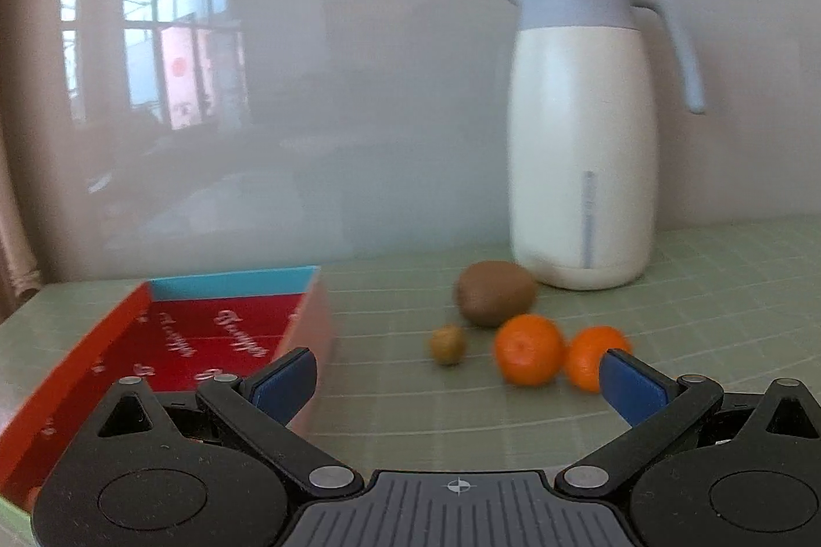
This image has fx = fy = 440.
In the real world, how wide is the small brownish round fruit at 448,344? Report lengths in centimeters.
~2cm

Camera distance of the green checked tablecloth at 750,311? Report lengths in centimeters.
~28cm

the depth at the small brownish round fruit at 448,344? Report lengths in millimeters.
~264mm

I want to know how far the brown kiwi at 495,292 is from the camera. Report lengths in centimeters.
~30cm

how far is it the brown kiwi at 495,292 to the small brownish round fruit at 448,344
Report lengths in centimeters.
~5cm

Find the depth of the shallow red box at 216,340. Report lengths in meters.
~0.31m

